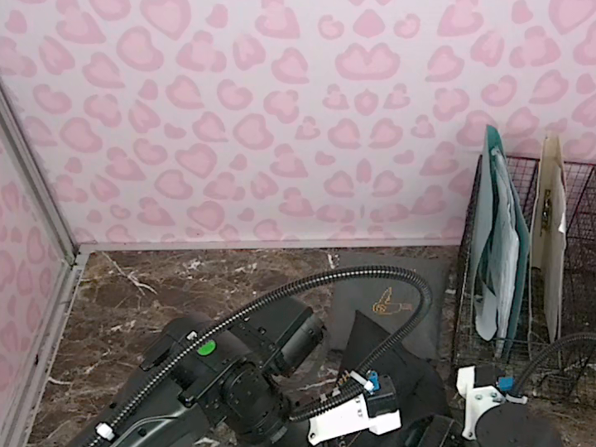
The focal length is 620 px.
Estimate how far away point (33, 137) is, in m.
1.08
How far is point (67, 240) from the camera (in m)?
1.25
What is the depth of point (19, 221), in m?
1.13
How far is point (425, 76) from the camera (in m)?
1.01
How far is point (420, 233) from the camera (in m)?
1.26
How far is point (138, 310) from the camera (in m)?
1.14
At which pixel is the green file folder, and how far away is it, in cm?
(502, 290), 91.9 cm
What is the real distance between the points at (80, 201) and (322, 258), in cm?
48.0
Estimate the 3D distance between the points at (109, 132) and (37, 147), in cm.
14.0
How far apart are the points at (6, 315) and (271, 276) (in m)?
0.47
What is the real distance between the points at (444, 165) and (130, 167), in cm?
57.6
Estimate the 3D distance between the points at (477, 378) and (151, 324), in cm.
64.3
